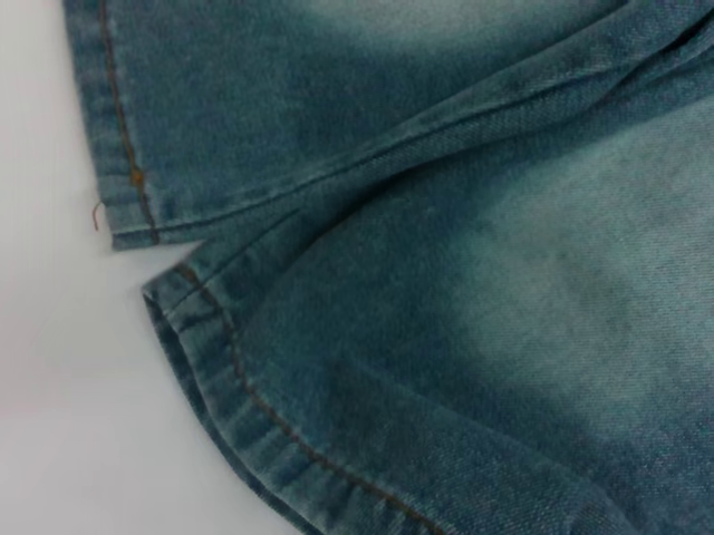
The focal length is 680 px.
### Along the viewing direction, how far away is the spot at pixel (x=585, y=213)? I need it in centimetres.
23.2

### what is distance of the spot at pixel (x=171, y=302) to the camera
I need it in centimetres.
23.5

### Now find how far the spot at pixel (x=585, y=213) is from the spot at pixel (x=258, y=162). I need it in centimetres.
11.4

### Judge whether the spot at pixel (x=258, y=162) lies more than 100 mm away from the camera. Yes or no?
Yes

